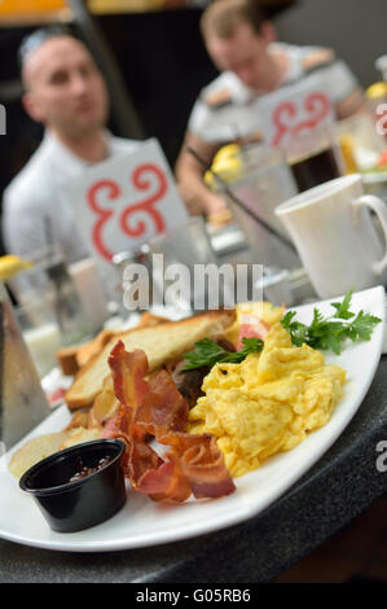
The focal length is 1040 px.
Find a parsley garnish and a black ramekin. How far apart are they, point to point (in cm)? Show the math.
Parsley garnish: at (331, 327), depth: about 71.4 cm
Black ramekin: at (80, 491), depth: about 62.8 cm
Gap in the image plane: about 18.9 cm
Depth gap = 71.4 - 62.8 = 8.6 cm
Distance = sqrt(gap in the image plane^2 + depth gap^2) = sqrt(18.9^2 + 8.6^2) = 20.8 cm
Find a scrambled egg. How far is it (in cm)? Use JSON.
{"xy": [267, 401], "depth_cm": 62.5}
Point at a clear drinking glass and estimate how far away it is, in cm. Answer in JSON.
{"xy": [263, 201], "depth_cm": 100.5}
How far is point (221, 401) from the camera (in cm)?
63.3
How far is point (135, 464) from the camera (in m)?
0.647
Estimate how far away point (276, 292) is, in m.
0.900
